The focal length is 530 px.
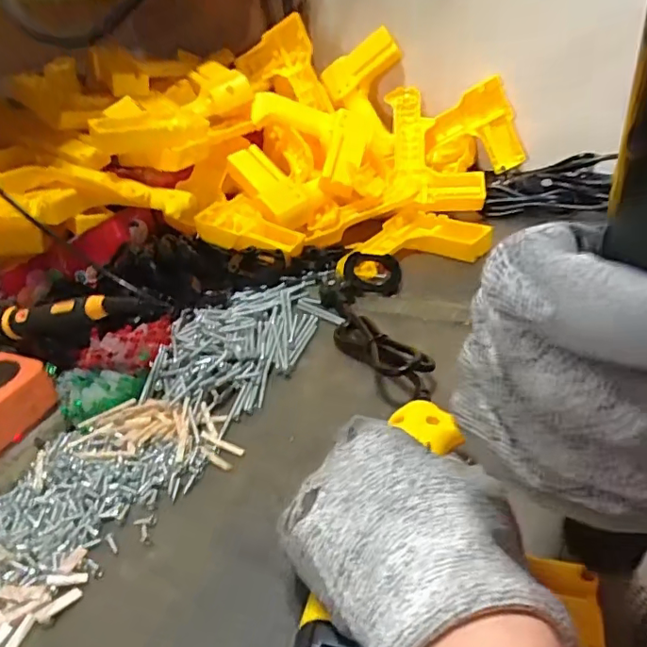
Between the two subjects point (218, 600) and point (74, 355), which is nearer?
point (218, 600)

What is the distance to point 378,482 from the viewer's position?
224mm

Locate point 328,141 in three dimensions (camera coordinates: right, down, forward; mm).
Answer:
(7, -230, 671)

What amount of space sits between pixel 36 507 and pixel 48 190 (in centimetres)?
33.9

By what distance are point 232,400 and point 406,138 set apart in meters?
0.460

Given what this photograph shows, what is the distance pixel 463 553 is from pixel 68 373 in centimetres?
34.4

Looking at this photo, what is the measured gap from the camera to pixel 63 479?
34.9 centimetres

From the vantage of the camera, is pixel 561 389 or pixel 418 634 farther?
pixel 418 634

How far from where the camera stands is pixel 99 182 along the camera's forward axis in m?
0.551

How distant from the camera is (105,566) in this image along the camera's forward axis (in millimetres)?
300

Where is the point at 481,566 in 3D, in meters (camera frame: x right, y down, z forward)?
(0.052, 0.079, 0.174)

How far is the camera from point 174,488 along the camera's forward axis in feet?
1.132

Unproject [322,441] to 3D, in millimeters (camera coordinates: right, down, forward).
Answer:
(-1, 81, 364)

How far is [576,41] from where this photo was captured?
0.759 metres

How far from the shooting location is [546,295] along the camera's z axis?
0.122 metres

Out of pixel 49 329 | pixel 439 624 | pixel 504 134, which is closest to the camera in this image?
pixel 439 624

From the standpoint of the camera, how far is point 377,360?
0.396 meters

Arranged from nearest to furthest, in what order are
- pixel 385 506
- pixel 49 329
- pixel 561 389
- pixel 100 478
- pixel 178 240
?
pixel 561 389
pixel 385 506
pixel 100 478
pixel 49 329
pixel 178 240

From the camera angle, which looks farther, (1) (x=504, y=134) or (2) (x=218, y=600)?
(1) (x=504, y=134)

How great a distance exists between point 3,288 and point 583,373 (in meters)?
0.501

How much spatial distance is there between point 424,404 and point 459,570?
16.1 cm

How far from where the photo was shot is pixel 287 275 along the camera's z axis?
56.0 centimetres

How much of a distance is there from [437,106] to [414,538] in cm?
80.3
